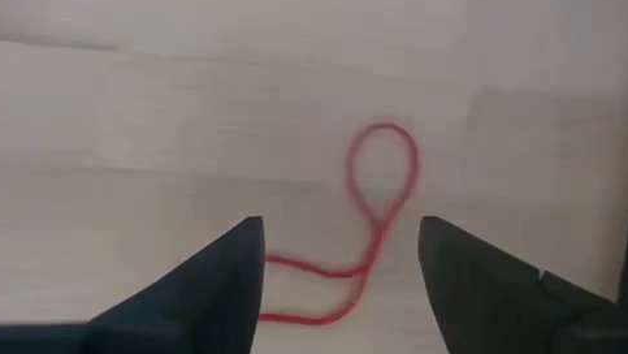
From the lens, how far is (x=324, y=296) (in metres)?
0.189

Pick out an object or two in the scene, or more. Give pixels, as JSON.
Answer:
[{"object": "red rubber band", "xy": [377, 236]}]

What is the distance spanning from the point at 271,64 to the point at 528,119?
0.112m

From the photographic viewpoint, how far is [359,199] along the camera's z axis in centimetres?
18.2

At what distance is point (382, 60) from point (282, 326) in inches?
4.82

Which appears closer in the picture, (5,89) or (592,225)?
(5,89)

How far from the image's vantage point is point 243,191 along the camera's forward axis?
6.98 inches

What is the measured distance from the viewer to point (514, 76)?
0.178 meters

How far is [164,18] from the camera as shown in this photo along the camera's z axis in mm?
162

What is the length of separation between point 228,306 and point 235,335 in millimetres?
12

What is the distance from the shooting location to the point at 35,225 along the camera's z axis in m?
0.173

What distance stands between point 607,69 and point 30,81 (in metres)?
0.239

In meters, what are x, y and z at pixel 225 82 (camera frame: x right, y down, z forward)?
(-0.036, -0.038, 0.169)

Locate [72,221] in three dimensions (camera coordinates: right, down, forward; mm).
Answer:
(-101, 19, 174)

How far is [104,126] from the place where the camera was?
6.61 inches

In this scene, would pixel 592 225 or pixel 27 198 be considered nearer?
pixel 27 198

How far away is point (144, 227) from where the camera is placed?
177 mm
